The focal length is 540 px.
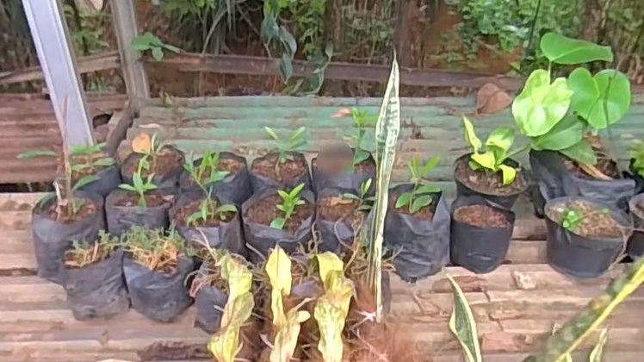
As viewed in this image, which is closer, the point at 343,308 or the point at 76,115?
the point at 343,308

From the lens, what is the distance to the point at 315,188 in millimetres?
1200

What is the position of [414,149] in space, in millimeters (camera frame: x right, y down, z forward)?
(279, -95, 1616)

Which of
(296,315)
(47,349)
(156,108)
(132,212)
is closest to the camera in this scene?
(296,315)

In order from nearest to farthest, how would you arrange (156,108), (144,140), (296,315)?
(296,315) < (144,140) < (156,108)

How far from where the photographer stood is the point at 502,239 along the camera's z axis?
1.12 metres

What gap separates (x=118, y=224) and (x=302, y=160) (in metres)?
0.43

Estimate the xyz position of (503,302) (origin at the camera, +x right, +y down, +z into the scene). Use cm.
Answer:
(36.2, 24.2, 107.0)

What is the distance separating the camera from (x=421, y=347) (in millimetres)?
1016

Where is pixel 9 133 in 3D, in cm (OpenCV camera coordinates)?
(-97.3, -14.9, 166.8)

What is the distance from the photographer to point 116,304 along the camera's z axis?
103.4cm

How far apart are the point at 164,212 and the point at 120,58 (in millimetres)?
925

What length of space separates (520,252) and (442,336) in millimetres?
333

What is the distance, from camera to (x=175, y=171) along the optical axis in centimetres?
125.0

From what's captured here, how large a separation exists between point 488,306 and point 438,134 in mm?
738

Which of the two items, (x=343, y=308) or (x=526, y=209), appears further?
(x=526, y=209)

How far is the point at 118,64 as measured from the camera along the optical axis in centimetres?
183.7

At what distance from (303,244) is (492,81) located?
1115 mm

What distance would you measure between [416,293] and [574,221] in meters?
0.34

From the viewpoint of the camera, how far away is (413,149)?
5.305ft

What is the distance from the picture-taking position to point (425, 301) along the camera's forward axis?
3.526ft

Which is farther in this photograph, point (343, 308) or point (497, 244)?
point (497, 244)

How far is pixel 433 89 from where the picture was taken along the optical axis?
1894 millimetres
